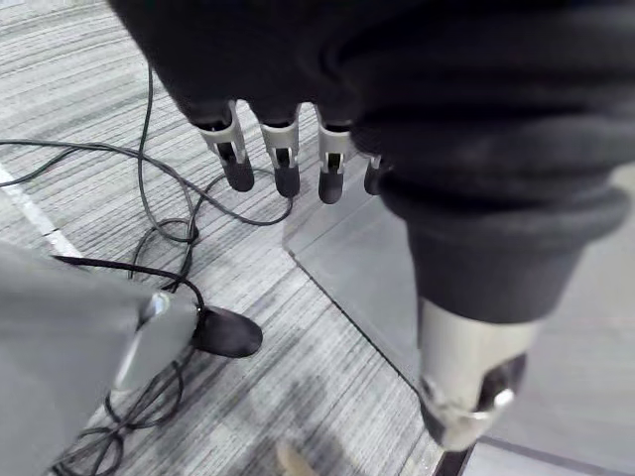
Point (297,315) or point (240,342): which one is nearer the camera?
point (240,342)
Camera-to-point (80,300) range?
161 millimeters
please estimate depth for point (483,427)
100 millimeters
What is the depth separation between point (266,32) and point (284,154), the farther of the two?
114 millimeters
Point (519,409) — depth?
382 millimeters
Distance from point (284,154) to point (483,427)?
149 millimeters
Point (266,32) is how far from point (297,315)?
518 millimeters
